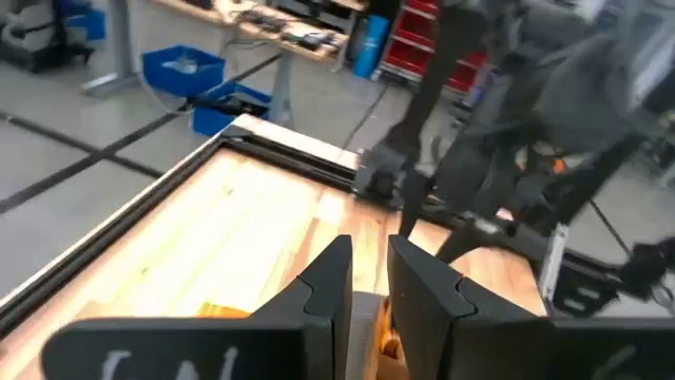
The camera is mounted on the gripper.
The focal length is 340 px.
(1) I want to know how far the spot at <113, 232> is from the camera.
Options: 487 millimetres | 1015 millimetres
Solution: 487 millimetres
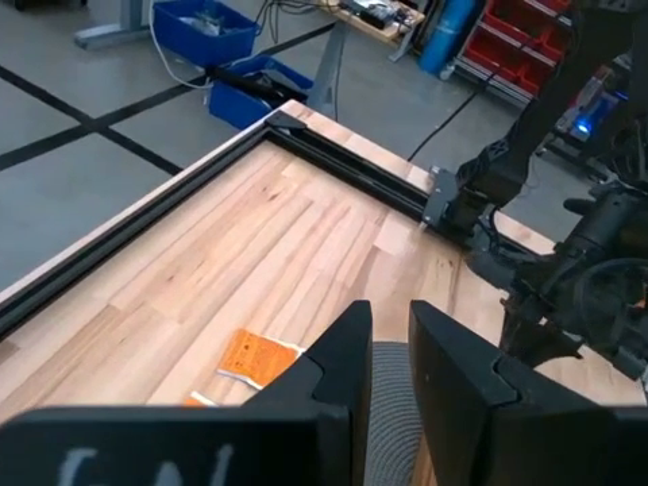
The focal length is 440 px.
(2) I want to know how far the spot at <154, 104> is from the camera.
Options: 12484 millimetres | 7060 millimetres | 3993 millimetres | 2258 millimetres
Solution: 2258 millimetres
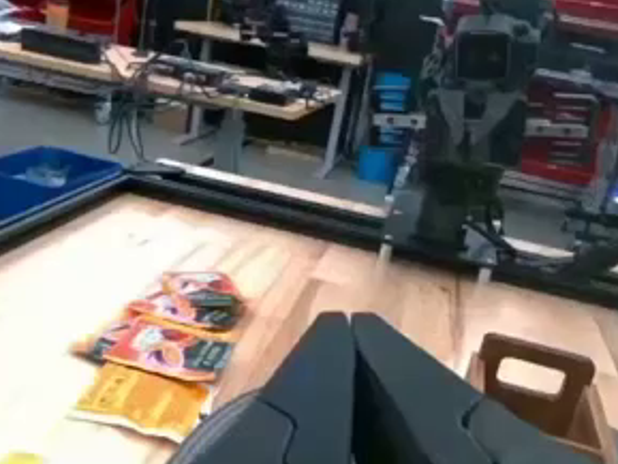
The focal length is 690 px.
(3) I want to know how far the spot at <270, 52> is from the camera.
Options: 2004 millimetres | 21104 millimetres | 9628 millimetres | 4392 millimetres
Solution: 4392 millimetres
